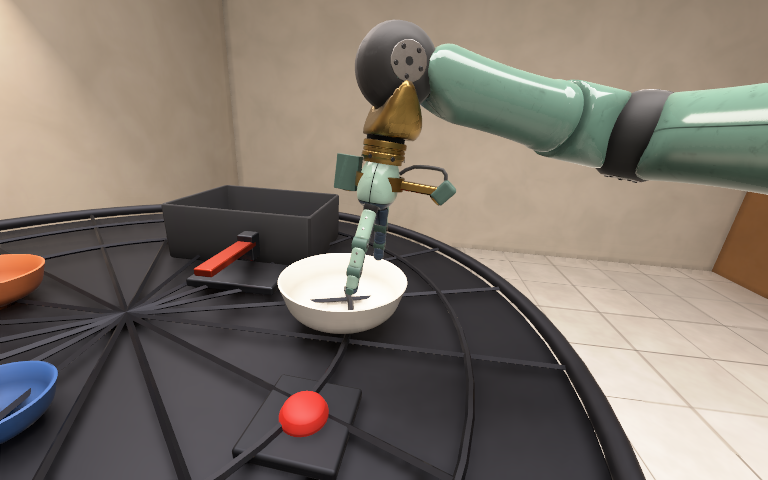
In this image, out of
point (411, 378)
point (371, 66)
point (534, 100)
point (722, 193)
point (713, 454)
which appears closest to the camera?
point (371, 66)

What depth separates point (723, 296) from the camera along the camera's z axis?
8.413 ft

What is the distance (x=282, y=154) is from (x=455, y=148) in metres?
1.669

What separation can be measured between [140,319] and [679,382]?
2.242 meters

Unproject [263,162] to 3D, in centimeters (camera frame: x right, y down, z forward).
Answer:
(-120.3, -77.4, 319.2)

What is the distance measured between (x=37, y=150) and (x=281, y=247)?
5.726 ft

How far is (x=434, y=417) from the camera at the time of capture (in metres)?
0.353

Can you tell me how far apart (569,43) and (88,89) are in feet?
10.876

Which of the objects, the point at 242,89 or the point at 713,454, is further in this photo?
the point at 242,89

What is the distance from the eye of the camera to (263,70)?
2.910 meters

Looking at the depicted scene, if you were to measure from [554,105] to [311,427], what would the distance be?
14.59 inches

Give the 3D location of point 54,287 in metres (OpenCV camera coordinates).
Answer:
(-0.572, 0.082, 0.555)

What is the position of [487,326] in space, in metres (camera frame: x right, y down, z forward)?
(0.170, 0.142, 0.525)

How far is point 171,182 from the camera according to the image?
238.6 centimetres

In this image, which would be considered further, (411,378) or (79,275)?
(79,275)

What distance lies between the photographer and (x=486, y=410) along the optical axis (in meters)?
0.366

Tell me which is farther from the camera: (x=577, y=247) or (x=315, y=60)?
(x=577, y=247)

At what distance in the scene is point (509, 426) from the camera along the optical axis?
348 mm

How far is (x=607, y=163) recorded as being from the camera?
0.312m

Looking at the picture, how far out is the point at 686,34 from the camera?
8.174 feet

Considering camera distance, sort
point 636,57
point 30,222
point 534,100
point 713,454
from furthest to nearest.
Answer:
point 636,57 > point 713,454 > point 30,222 > point 534,100

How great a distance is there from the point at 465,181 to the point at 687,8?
204.8cm

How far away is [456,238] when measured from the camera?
323.3cm
